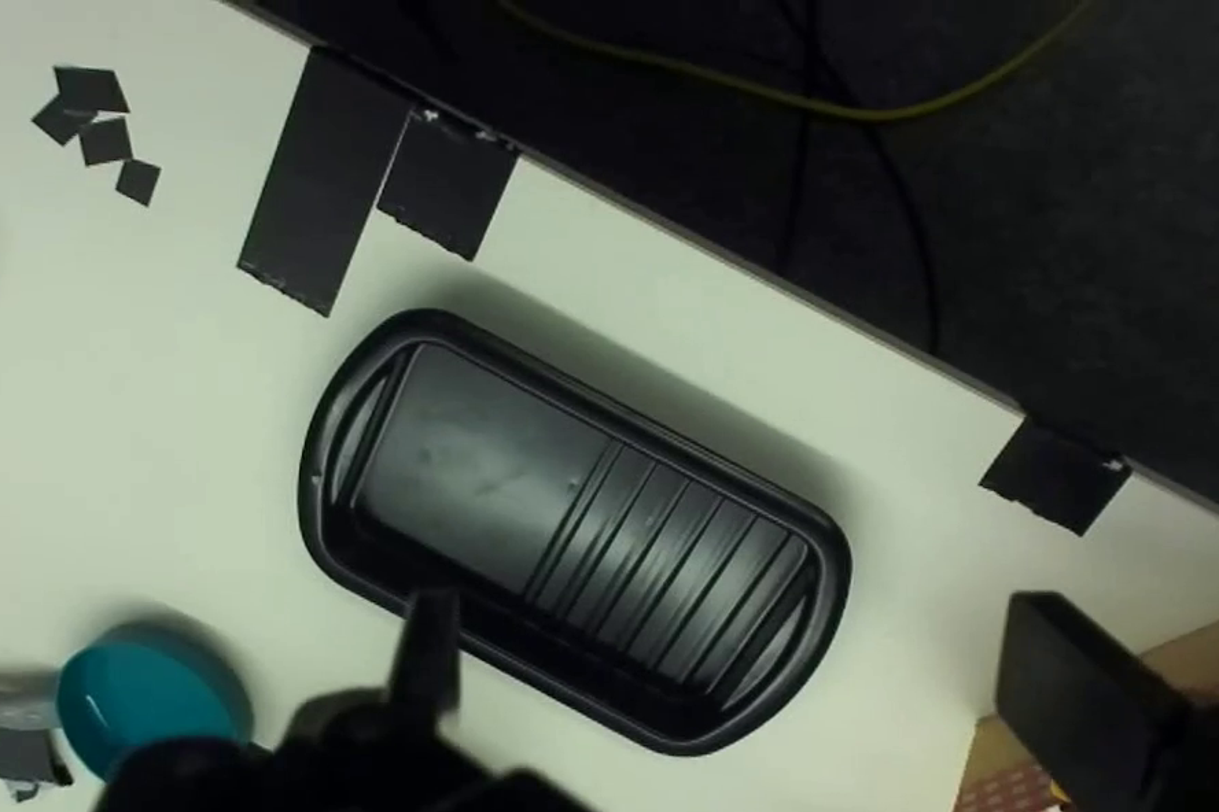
Prompt: Estimate the physical length of the black grill pan from the picture. Give it in m.
Response: 0.257

